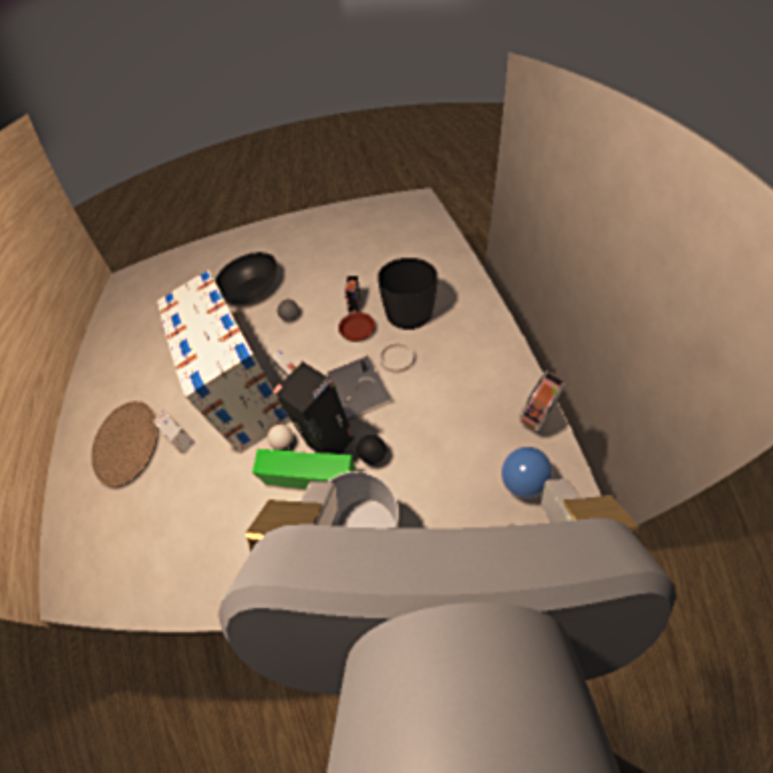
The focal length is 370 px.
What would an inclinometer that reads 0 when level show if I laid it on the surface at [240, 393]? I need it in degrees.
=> About 90°
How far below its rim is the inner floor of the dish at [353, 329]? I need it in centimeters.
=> About 0.9 centimetres
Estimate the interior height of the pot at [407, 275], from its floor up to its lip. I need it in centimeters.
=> About 8.7 centimetres
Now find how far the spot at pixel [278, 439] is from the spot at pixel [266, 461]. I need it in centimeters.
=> About 4.4 centimetres
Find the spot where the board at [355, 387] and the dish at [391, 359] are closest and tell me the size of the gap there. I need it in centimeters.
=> About 1.5 centimetres
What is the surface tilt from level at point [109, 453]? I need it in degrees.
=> About 3°
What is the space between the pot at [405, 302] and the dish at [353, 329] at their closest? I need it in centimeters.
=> About 2.3 centimetres
